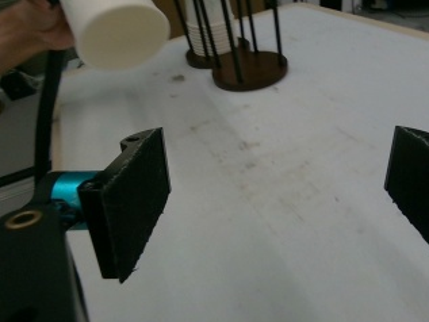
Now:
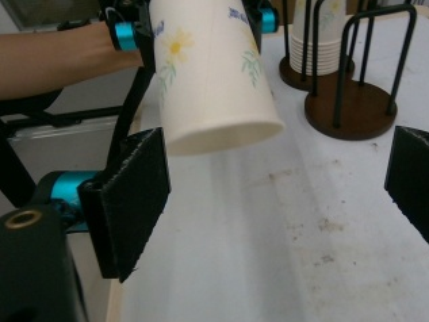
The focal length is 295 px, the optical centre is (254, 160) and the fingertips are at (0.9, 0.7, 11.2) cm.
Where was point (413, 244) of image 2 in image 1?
[316, 139]
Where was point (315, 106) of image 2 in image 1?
[221, 73]
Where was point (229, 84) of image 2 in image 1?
out of view
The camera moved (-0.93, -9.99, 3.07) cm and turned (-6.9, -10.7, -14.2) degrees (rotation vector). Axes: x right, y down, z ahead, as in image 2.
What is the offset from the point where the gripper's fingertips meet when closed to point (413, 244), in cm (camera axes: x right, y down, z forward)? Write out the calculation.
Same point in image 1: (316, 139)
Lens distortion: small
Without the rotation = (316, 139) rotated by (6.9, 10.7, 14.2) degrees = (386, 125)
Shift in y = 125 - 244 = -119 px
Pixels from centre = 125 - 160 = -35 px
Depth = (focal length * move down - pixels from centre * move ahead) / shift = (295 * (-9.99) - (-35) * 3.07) / (-119) = (-2947.05 - (-107.45)) / (-119) = -2839.6 / (-119) = 23.9 cm
Right of the camera = (x - centre x) * depth / focal length = (413 - 254) * 23.9 / 295 = 12.9 cm
Down from the camera = (y - centre y) * depth / focal length = (244 - 160) * 23.9 / 295 = 6.8 cm
From the fingertips = (right, down, depth) - fingertips = (12.9, 6.8, 23.9) - (0.9, 0.7, 11.2) = (12.0, 6.1, 12.7) cm
Between the fingers? no
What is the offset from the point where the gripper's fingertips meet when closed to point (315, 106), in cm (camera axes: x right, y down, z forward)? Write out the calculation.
Same point in image 1: (221, 73)
Lens distortion: small
Without the rotation = (221, 73) rotated by (6.9, 10.7, 14.2) degrees = (304, 34)
Shift in y = 34 - 106 = -72 px
Pixels from centre = 34 - 160 = -126 px
Depth = (focal length * move down - pixels from centre * move ahead) / shift = (295 * (-9.99) - (-126) * 3.07) / (-72) = (-2947.05 - (-386.82)) / (-72) = -2560.23 / (-72) = 35.6 cm
Right of the camera ~ 7.5 cm
Down from the camera ~ -6.6 cm
From the fingertips = (right, down, depth) - fingertips = (7.5, -6.6, 35.6) - (0.9, 0.7, 11.2) = (6.6, -7.3, 24.4) cm
Between the fingers? no
